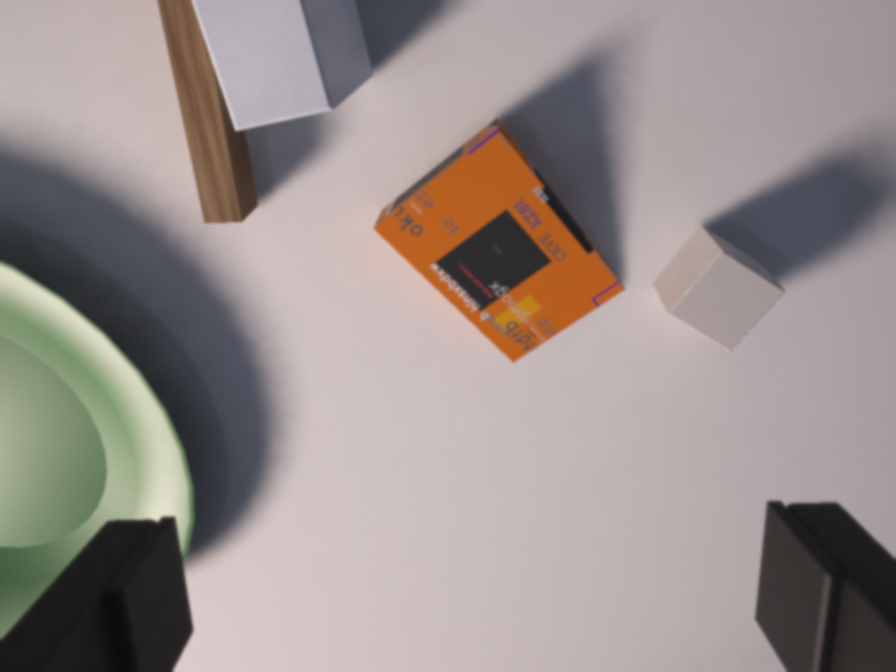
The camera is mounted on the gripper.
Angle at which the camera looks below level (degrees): 63°
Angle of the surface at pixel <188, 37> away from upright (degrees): 90°
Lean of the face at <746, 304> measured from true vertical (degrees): 90°
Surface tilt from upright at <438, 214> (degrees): 75°
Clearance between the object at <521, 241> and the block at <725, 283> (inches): 0.4 inches
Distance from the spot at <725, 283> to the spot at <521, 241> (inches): 2.9 inches
